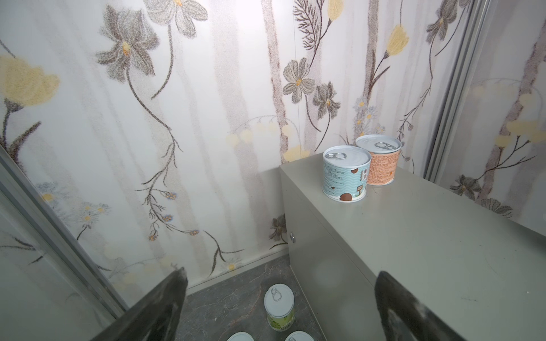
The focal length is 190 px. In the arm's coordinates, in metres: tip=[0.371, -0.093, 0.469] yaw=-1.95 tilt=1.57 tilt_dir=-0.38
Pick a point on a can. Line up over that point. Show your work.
Can: pixel (347, 160)
Spot straight below the gripper: below the image
Offset right in the image ≈ 0.108 m
Offset up in the image ≈ 0.213 m
Image right, in the arm's axes = (cos(yaw), sin(yaw)) = (cos(-1.95), sin(-1.95)) = (-0.370, -0.929)
Image up, in the arm's axes = (-sin(yaw), cos(yaw)) = (0.929, -0.370)
Move = offset right * image right + offset up * image up = 0.108 * (-0.370, -0.929) + 0.213 * (0.929, -0.370) = (0.158, -0.179) m
Goal = tip + move = (0.371, -0.093) + (0.158, -0.179) = (0.529, -0.272) m
Length of the move = sqrt(0.158^2 + (-0.179)^2) = 0.239 m
Lined up before the move (within 0.02 m)? 0.239 >= 0.02, so no
